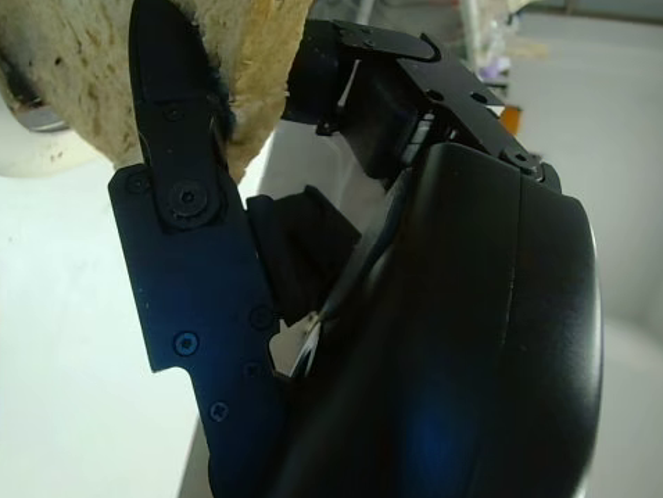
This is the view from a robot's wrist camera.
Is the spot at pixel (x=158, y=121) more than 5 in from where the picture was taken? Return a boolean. false
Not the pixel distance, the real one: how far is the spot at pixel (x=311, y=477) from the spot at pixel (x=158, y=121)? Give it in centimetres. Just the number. 6.4
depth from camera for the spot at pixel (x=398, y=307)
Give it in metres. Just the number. 0.059
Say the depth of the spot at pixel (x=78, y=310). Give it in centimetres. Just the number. 39.4
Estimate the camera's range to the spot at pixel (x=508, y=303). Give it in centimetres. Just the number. 6.2
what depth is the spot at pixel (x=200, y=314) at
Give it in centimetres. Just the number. 7.0
